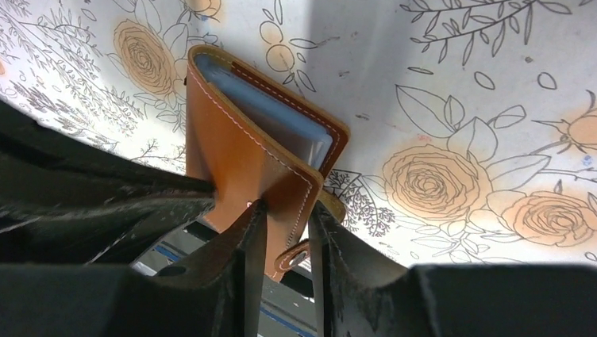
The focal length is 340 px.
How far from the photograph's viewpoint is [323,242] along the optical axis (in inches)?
3.78

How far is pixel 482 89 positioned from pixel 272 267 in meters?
0.106

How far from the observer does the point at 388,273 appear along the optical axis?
7.3 cm

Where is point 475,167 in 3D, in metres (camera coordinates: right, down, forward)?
(0.063, 0.000, 0.124)

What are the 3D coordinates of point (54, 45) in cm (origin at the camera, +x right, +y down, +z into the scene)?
(-14.6, -7.3, 19.8)

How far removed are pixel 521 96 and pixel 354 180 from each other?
7.2cm

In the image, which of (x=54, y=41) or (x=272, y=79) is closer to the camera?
(x=272, y=79)

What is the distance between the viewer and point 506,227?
13.4cm

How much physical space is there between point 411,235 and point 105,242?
0.434 ft

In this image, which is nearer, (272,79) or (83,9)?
(272,79)

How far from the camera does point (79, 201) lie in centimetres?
10.9

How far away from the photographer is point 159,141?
0.210 metres

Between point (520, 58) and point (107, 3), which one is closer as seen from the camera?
point (520, 58)

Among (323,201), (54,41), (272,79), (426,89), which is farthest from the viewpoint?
(54,41)

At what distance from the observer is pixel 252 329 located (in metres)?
0.095

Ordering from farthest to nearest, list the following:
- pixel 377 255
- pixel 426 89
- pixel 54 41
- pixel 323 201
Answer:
pixel 54 41 → pixel 323 201 → pixel 426 89 → pixel 377 255

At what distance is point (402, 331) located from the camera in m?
0.037

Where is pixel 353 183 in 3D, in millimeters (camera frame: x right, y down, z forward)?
(25, 7, 157)

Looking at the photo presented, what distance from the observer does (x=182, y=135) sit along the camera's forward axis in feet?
0.640

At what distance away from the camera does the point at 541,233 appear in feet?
0.422

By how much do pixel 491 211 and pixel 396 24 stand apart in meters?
0.079

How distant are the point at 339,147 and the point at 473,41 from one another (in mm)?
62

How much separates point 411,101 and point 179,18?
0.330 feet
